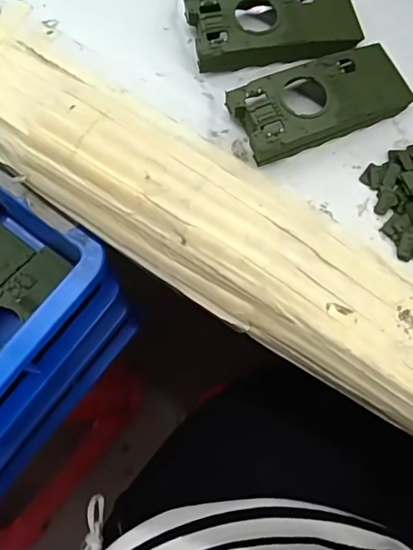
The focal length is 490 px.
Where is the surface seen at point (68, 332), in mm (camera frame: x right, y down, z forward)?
(-101, 42, 363)

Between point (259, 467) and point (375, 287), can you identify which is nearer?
point (375, 287)

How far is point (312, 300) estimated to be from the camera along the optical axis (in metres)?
0.260

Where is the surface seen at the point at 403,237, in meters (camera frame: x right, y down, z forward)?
(0.110, -0.021, 0.272)

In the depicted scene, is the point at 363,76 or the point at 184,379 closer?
the point at 363,76

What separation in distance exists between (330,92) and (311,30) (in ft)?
0.160

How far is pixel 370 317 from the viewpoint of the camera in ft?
0.856

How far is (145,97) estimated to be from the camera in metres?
0.300

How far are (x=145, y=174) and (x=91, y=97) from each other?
62 millimetres

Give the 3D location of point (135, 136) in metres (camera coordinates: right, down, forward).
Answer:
(-0.041, -0.080, 0.284)

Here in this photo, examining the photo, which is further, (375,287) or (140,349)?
(140,349)

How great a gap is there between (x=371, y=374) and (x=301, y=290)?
5.6 cm

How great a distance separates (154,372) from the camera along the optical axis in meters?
0.998

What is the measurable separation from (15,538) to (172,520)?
0.601m

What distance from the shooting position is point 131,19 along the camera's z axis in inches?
12.61

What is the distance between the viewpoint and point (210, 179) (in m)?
0.276

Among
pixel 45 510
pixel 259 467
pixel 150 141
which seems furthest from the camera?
pixel 45 510

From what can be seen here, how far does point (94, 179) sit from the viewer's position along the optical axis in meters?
0.283

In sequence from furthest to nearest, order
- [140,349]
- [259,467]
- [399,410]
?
[140,349], [259,467], [399,410]

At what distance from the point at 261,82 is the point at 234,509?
0.954 feet

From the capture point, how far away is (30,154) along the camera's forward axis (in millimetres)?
293

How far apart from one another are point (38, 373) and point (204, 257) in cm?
16.5

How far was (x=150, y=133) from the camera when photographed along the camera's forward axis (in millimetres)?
287
